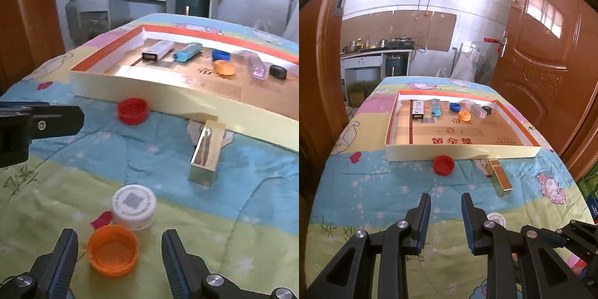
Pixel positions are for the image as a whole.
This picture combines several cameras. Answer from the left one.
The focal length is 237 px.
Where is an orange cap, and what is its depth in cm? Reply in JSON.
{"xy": [113, 253], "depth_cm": 13.5}
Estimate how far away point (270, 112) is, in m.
0.172
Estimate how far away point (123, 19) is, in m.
1.797
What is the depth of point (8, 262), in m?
0.138
